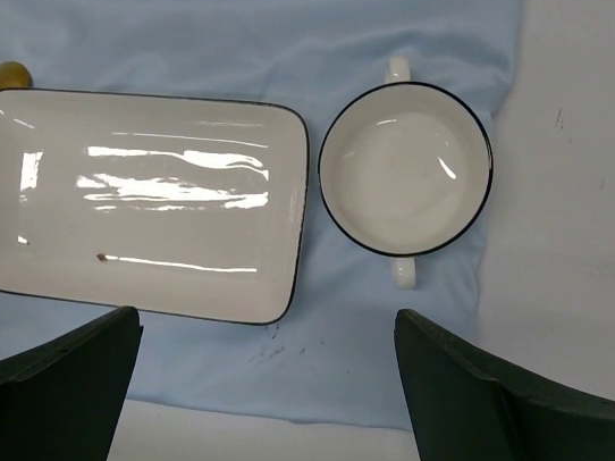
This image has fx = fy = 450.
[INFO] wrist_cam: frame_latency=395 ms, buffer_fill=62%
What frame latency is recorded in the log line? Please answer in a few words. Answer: 395 ms
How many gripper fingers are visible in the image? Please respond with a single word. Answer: Two
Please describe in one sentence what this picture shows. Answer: A white rectangular dish with a dark rim and a round white bowl with two handles rest on a light blue cloth laid over a pale surface, seen from above.
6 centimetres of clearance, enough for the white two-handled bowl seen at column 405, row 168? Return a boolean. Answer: false
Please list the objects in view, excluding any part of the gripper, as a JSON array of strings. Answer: ["white rectangular dish with dark rim", "white two-handled bowl with dark rim", "light blue cloth", "partly visible rounded yellowish-brown object", "pale surface"]
